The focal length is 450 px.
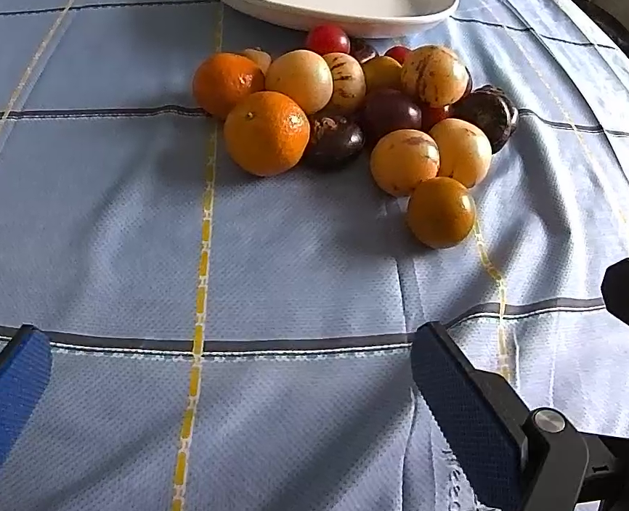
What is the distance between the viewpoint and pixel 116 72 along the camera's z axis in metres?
0.293

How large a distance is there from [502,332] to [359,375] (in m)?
0.081

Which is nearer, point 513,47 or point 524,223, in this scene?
point 524,223

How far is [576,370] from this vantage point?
0.216m

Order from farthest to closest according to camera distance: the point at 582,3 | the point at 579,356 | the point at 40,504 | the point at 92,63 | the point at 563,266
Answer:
the point at 582,3 > the point at 92,63 > the point at 563,266 > the point at 579,356 > the point at 40,504

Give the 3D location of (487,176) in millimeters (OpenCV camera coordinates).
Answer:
(119, -50, 285)

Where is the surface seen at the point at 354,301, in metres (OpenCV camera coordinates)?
(0.020, 0.023, 0.223)

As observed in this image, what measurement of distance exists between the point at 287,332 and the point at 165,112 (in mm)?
171

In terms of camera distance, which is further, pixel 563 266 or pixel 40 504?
pixel 563 266

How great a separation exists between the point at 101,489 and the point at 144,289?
0.326 feet

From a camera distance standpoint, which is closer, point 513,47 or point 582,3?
point 513,47

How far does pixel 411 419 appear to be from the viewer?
0.188 meters

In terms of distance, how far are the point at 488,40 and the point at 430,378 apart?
409 mm

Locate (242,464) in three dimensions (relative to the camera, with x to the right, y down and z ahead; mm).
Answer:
(-26, 87, 170)

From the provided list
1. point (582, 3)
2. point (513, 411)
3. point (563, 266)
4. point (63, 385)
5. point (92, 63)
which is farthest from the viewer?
point (582, 3)

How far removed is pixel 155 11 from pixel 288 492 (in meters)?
0.392

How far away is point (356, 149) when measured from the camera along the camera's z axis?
26.0 cm

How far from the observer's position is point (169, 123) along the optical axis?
0.271m

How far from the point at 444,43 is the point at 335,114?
18.9 cm

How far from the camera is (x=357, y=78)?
0.266 metres

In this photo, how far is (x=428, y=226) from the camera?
9.09 inches

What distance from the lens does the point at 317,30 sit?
28.7cm

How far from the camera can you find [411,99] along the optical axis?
26.6 centimetres
